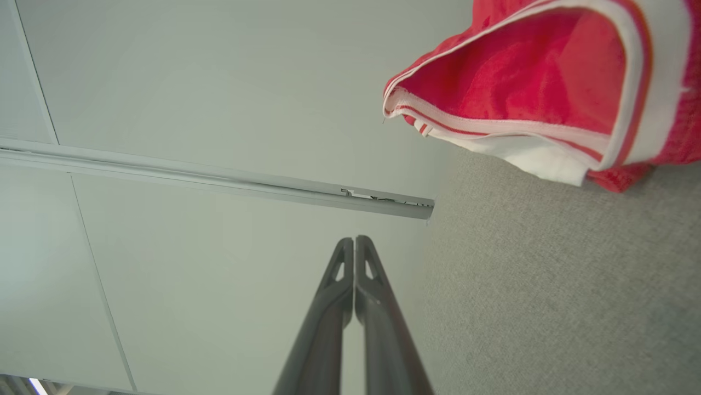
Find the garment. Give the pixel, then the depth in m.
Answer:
(520,72), 0.156 m

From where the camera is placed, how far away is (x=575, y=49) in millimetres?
119

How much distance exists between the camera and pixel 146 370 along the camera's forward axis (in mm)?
1097

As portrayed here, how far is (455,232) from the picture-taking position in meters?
0.322

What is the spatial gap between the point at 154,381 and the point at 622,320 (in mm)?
1523

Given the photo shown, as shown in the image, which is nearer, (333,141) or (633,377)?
(633,377)

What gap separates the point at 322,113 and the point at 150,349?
1.119 metres

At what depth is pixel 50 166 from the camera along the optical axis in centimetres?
72.3

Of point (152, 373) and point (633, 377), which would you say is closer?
point (633, 377)

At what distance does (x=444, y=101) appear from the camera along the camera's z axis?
19.9 centimetres

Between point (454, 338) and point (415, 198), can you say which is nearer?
point (454, 338)

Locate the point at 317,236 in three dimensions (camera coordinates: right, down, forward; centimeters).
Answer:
(-9.5, 5.3, 82.4)

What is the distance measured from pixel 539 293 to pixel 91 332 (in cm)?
148.1

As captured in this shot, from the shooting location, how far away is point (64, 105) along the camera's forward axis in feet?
2.132

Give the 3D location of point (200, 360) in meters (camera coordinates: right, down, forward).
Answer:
(-0.589, 0.559, 1.058)

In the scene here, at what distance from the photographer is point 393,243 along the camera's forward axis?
82.9 centimetres

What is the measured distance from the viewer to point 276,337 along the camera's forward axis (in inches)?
39.43

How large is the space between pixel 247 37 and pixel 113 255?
2.628 feet
